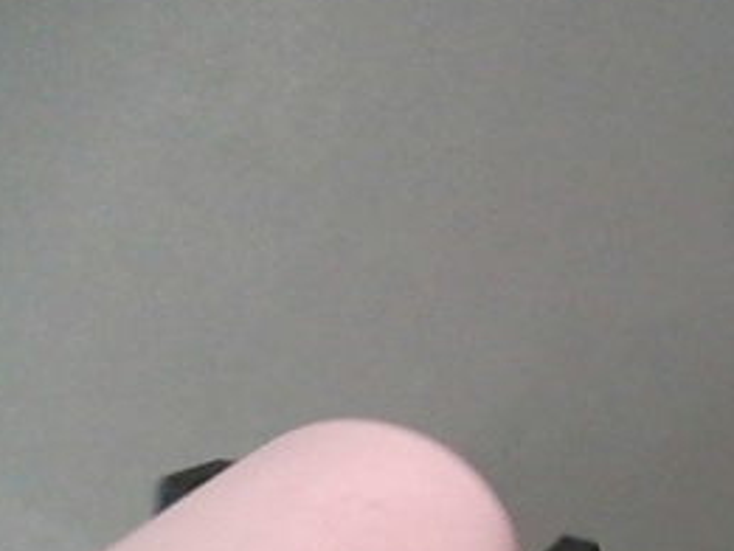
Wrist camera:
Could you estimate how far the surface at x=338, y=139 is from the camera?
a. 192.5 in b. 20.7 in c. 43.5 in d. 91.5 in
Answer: b
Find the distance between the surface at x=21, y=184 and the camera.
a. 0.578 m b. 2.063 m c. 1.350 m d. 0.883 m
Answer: a
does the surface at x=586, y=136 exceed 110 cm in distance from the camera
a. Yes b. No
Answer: b
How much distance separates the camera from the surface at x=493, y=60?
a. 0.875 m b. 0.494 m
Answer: b
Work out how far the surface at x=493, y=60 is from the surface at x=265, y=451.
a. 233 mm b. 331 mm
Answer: b
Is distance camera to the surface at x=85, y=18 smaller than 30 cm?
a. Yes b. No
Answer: b
